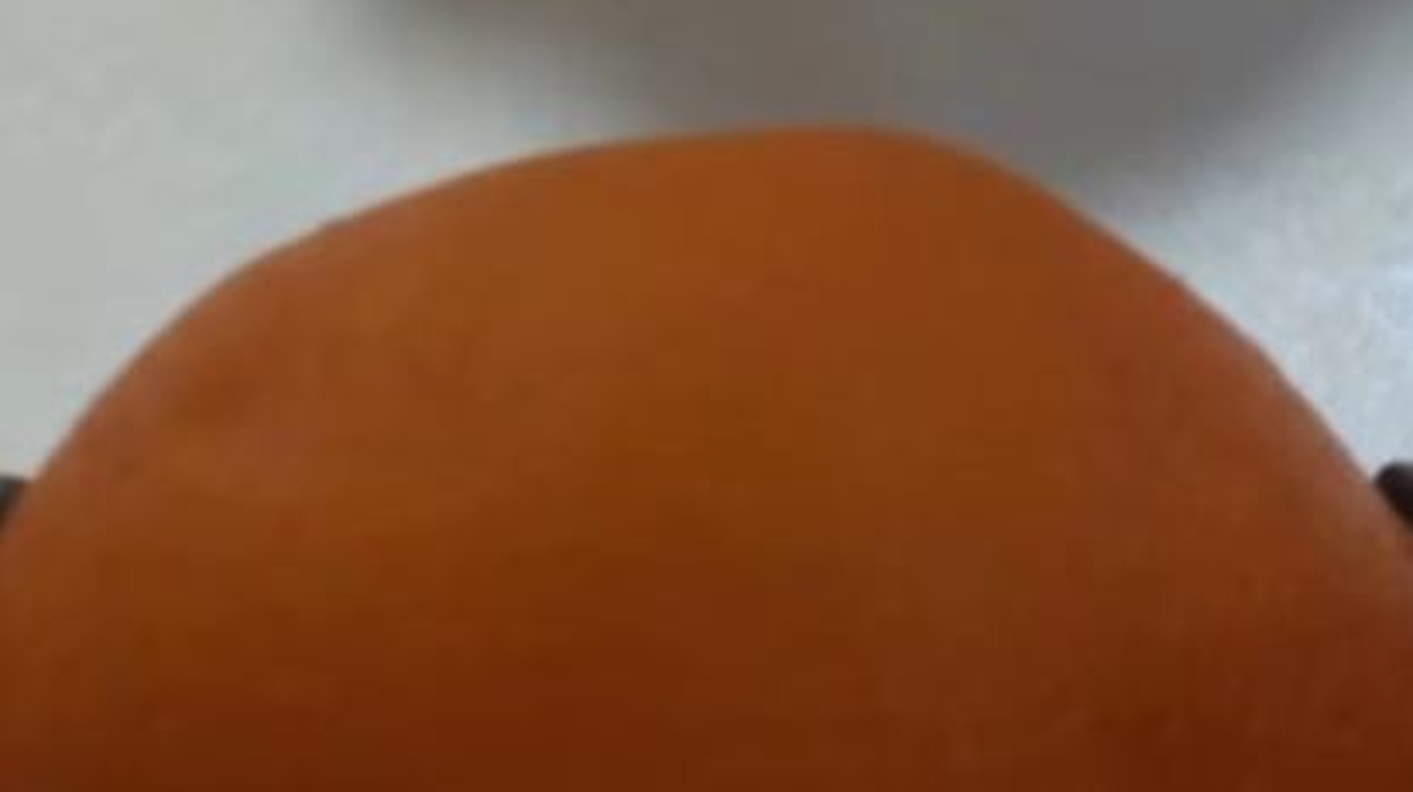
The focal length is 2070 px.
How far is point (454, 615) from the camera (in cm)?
8.4
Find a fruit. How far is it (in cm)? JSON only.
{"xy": [704, 546], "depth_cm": 8.5}
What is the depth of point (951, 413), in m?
0.090
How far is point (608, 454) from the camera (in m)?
0.088
